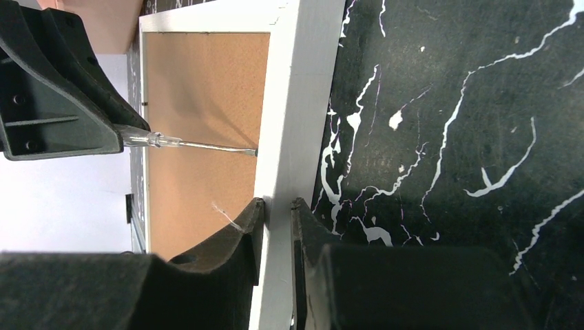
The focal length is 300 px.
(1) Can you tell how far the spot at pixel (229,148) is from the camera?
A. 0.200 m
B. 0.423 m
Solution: A.
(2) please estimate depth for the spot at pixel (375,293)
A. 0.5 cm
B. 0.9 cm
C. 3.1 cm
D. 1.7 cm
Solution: C.
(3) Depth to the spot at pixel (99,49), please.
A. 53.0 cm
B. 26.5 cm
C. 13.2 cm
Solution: A.
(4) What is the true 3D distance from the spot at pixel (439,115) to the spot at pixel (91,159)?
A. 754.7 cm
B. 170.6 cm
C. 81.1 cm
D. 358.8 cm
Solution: C.
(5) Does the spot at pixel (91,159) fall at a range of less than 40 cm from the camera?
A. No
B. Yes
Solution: A.
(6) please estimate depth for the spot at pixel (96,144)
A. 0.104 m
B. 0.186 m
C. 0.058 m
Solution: B.
